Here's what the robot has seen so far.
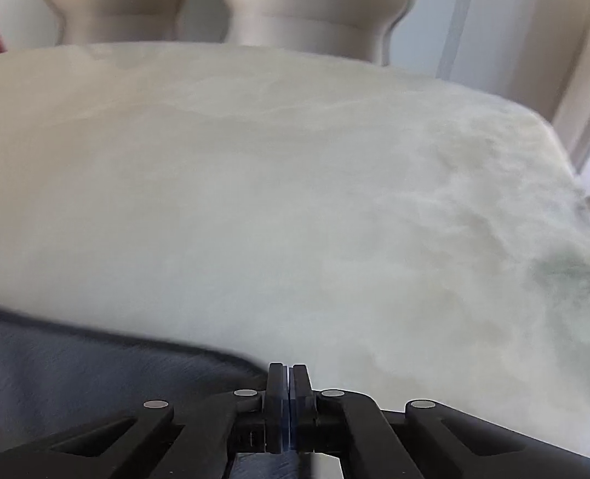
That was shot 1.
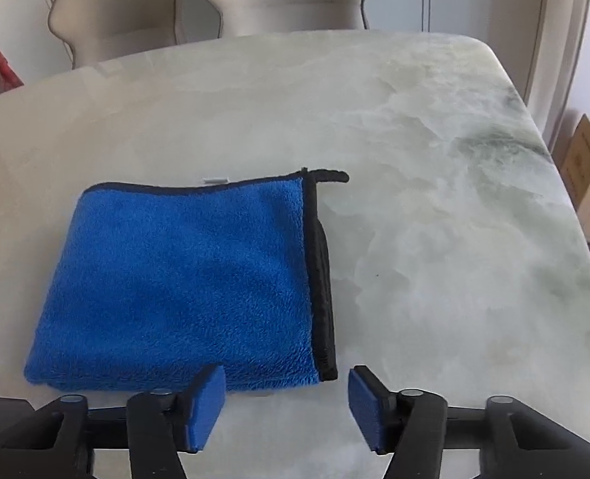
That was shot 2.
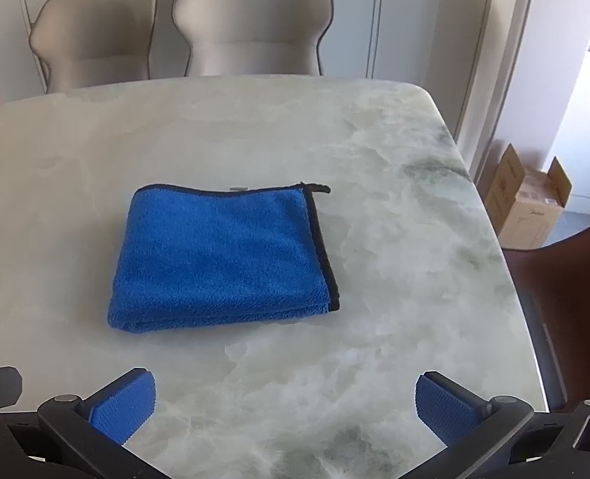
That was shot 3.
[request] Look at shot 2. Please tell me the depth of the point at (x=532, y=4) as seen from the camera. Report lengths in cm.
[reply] Approximately 96.3 cm.
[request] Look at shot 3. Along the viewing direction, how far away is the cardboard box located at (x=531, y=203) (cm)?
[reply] Estimated at 115.8 cm.
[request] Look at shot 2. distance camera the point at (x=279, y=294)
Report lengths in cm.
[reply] It's about 21.9 cm away.
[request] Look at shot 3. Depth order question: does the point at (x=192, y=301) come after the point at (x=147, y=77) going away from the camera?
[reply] no
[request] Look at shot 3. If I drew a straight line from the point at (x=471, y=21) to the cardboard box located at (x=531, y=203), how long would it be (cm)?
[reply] I'd say 65.4 cm.
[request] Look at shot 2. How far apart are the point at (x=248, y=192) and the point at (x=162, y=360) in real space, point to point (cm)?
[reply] Approximately 12.5 cm.
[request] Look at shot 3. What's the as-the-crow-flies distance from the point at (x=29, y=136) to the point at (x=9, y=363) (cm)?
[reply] Close to 43.3 cm.
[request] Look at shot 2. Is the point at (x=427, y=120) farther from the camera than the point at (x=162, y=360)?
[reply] yes
